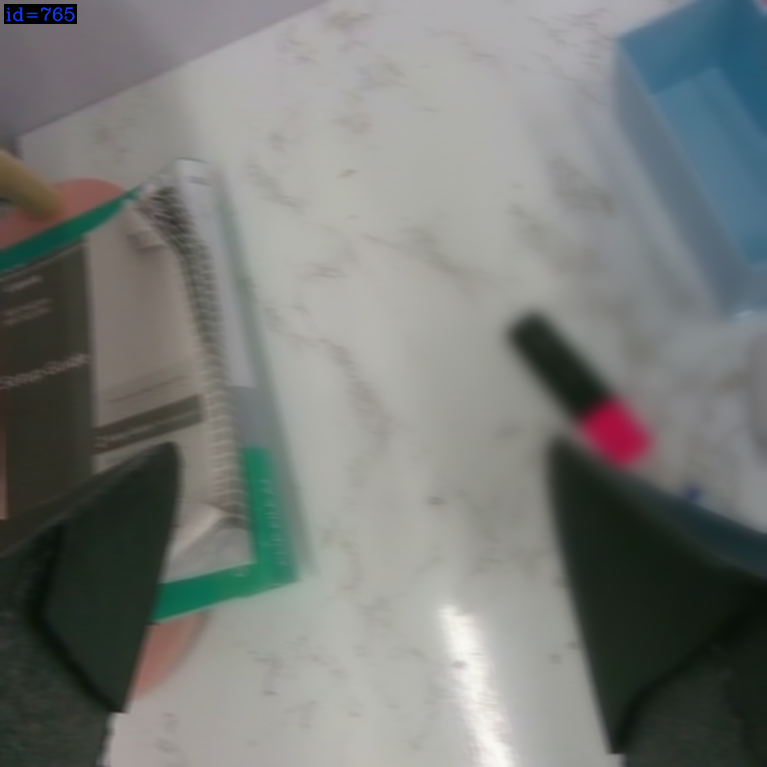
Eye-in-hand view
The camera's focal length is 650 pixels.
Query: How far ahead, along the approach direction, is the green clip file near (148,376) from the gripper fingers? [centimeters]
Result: 18.4
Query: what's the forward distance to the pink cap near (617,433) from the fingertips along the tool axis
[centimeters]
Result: 12.6
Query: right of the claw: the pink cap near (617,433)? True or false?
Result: True.
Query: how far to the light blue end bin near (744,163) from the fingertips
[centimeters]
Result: 37.5
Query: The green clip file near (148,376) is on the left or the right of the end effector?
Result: left
